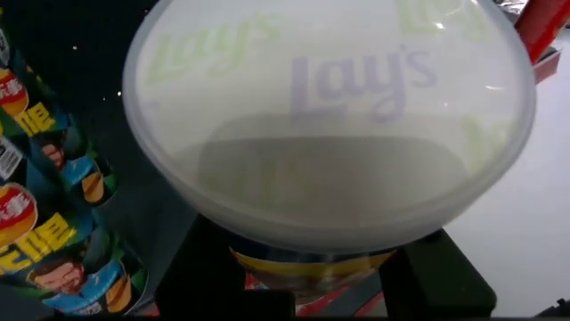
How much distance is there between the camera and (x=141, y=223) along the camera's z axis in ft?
1.02

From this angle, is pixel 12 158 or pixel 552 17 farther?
pixel 552 17

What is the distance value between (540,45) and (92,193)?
70.8 centimetres

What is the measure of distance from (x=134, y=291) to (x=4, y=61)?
199 millimetres

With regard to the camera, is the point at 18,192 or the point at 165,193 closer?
the point at 18,192

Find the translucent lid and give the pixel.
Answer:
(329, 116)

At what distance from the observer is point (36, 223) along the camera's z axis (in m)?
0.15

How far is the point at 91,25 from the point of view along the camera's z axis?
35.4 cm

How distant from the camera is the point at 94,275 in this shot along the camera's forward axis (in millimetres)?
197

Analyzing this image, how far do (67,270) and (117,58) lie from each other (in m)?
0.31

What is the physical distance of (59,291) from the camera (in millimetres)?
182

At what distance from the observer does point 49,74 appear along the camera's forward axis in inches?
13.99

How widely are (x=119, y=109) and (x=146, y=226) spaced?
0.21 m

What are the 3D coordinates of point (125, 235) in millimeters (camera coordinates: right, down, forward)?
(-169, 74, 301)

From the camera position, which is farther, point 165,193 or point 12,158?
point 165,193

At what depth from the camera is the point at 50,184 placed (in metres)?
0.16

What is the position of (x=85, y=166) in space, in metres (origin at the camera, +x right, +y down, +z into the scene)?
(-0.202, 0.001, 0.288)

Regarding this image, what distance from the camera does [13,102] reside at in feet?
0.72
